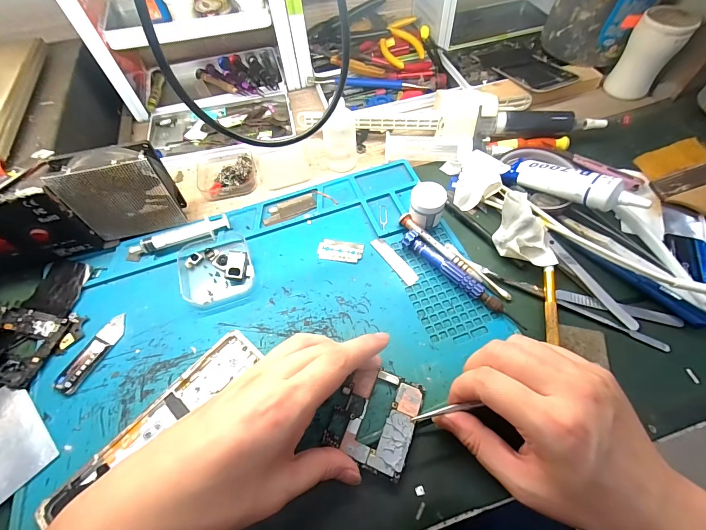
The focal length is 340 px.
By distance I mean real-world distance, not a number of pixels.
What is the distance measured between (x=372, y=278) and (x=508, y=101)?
288 mm

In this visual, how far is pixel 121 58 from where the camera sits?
394mm

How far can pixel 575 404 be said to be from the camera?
182mm

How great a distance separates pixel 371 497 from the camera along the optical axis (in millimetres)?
221

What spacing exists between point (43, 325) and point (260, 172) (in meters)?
0.25

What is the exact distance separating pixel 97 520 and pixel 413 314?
0.23 metres

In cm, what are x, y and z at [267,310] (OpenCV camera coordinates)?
(-7.5, 4.0, 29.3)

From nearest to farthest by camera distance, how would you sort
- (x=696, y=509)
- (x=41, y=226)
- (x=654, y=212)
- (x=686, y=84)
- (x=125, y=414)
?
(x=696, y=509) < (x=125, y=414) < (x=41, y=226) < (x=654, y=212) < (x=686, y=84)

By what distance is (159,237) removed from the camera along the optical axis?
32.0 cm

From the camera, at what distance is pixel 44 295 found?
30.3cm

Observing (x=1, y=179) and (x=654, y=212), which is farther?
(x=654, y=212)

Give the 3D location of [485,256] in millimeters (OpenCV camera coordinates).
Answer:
(126, -8, 319)

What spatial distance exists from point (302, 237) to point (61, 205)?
20.1 centimetres

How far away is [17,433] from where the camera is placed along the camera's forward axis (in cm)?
24.8

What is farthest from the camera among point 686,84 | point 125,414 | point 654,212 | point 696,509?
point 686,84

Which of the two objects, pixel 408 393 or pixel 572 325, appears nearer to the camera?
pixel 408 393

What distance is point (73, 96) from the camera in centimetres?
33.6

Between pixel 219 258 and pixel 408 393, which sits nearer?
pixel 408 393

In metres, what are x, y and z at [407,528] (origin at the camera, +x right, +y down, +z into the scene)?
(0.034, 0.166, 0.212)

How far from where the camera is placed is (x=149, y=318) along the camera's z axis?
0.29 m

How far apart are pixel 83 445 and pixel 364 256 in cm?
26.1

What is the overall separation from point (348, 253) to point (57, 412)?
0.858 ft

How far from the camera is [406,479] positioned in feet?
0.74
